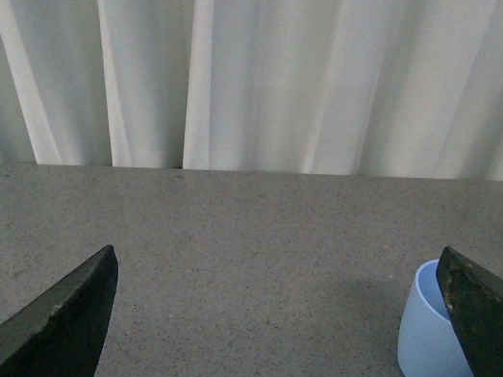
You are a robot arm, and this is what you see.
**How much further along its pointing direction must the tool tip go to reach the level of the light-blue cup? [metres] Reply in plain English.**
0.119 m from the fingertips.

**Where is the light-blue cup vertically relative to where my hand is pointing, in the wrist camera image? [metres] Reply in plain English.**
0.234 m down.

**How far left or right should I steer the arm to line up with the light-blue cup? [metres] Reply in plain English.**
Looks like 0.152 m to the right.

